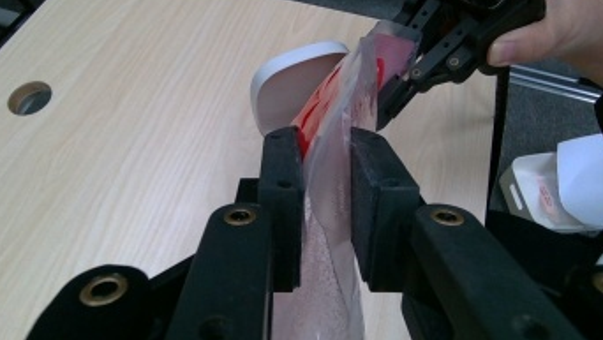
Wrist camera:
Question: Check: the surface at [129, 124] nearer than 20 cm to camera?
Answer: No.

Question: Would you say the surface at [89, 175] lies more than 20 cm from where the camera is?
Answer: Yes.

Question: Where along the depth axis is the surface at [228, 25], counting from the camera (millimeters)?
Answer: 491

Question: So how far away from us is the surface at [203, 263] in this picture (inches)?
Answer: 2.5

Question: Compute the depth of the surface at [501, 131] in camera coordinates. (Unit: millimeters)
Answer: 448

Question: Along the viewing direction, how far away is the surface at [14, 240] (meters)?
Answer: 0.359

